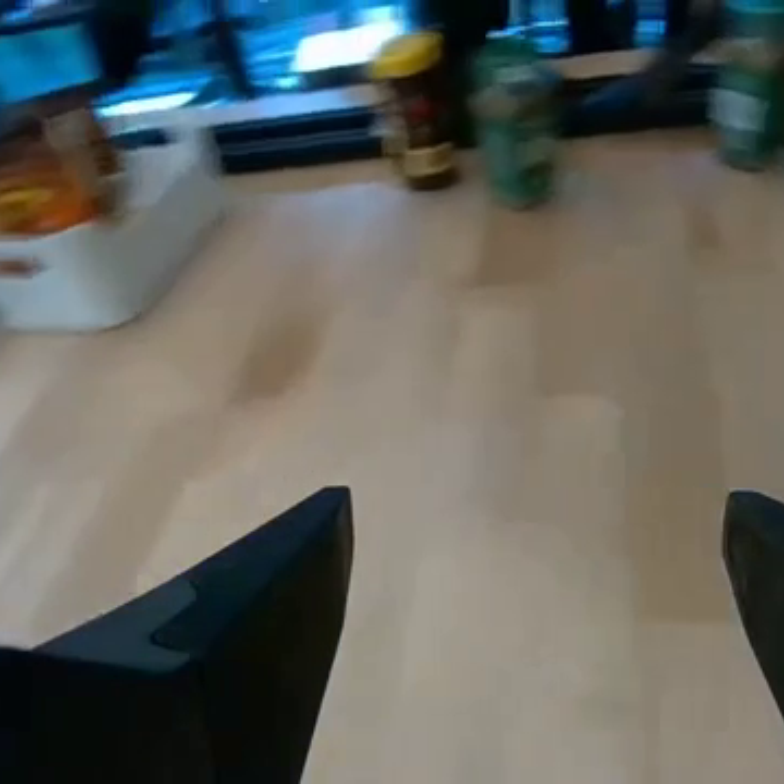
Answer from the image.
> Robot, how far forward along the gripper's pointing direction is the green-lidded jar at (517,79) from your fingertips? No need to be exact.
Close to 41 cm.
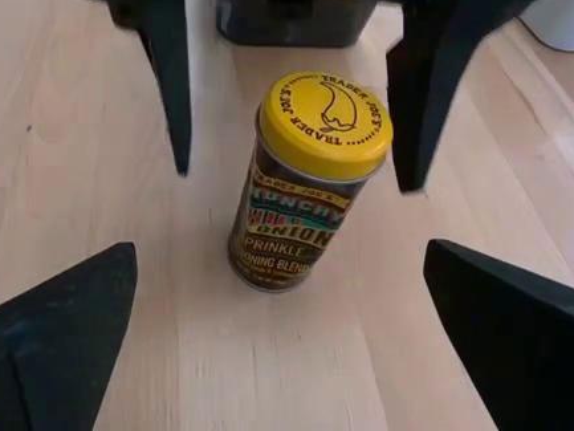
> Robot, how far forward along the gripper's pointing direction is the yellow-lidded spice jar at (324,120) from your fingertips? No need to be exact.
Close to 5 cm.
